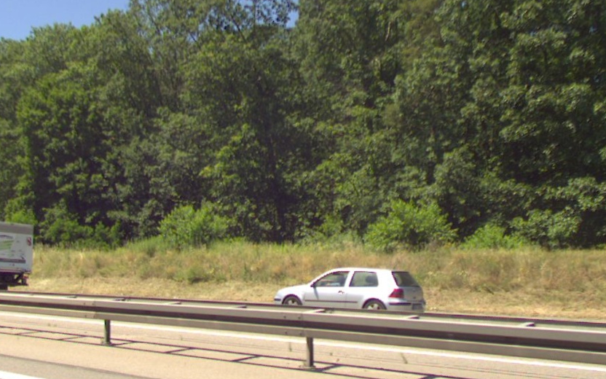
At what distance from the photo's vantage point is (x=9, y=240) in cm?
3315

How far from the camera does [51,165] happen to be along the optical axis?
63.2 metres

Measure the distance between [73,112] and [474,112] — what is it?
3618cm

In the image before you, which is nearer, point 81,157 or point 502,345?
point 502,345

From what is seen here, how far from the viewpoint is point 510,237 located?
4148cm

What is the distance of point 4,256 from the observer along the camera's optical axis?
33.2m

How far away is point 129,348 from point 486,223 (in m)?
33.9

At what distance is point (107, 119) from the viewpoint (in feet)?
206

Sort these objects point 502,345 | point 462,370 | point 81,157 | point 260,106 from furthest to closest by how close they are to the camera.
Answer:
1. point 81,157
2. point 260,106
3. point 462,370
4. point 502,345

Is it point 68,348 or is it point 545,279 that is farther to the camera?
point 545,279

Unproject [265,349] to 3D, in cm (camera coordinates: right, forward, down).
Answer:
(-61, 1156, 250)

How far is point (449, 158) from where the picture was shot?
4119cm

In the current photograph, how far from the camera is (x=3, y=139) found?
68.8m

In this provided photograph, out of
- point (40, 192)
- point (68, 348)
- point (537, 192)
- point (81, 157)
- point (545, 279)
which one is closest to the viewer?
point (68, 348)

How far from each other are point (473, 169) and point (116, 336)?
31.3 m

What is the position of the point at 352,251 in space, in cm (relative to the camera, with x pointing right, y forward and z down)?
(225, 3457, 282)

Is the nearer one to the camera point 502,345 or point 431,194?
point 502,345

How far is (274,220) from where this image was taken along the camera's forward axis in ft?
174

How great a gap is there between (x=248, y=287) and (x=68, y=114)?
35.1 meters

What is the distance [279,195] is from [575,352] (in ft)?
157

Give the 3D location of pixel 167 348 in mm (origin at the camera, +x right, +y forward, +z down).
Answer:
(-2196, 11486, 2494)

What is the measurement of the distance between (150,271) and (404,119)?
17.3m

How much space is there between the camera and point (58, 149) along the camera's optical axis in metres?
61.9
